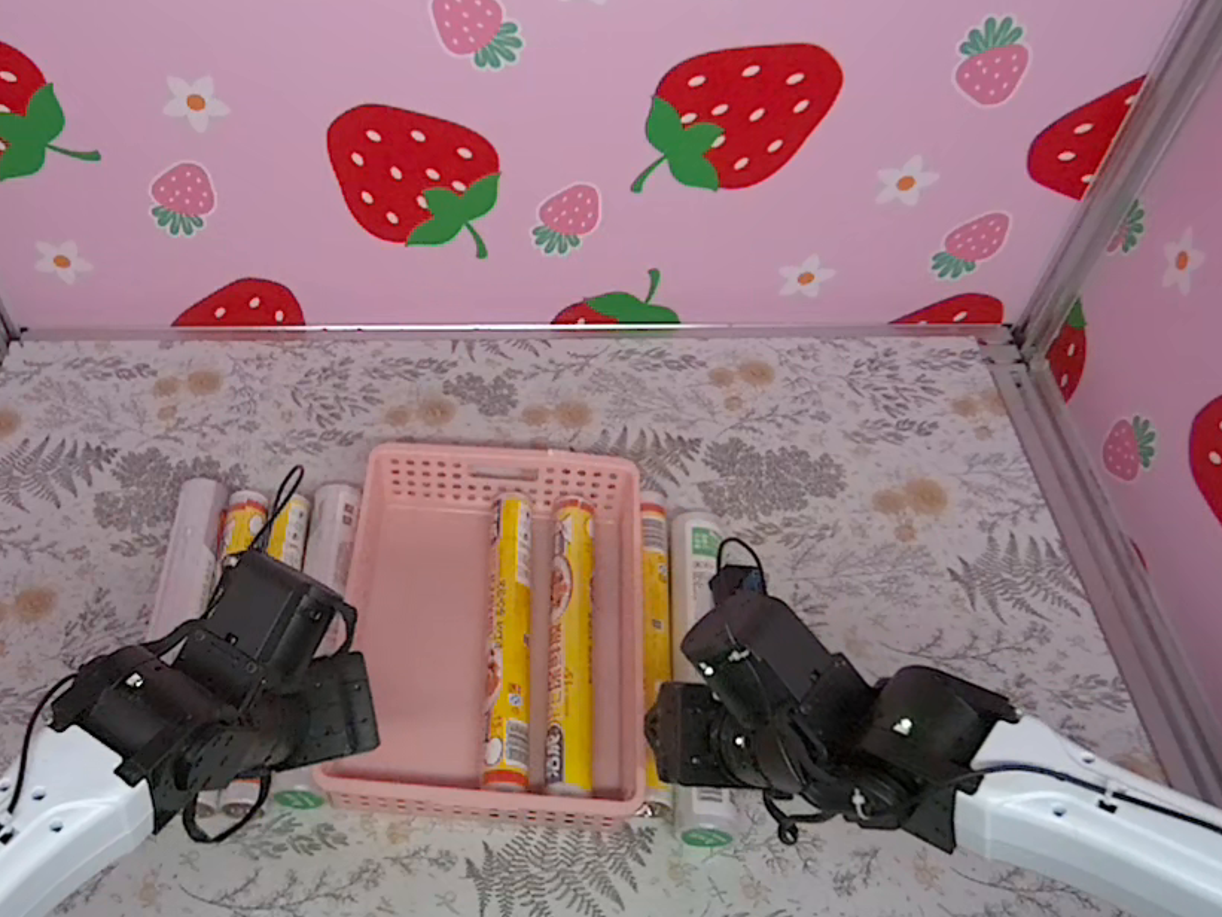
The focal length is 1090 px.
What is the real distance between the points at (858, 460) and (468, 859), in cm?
57.6
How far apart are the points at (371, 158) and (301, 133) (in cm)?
7.4
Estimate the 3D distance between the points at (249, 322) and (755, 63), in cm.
62.2
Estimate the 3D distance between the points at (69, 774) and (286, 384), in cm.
71.2
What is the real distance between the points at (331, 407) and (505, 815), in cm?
48.3
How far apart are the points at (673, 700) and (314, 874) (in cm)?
34.2
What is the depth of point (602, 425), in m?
1.16
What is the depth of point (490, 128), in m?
1.07
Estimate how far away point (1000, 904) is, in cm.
84.3
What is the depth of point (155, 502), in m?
1.10
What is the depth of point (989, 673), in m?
0.97
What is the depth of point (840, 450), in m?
1.14
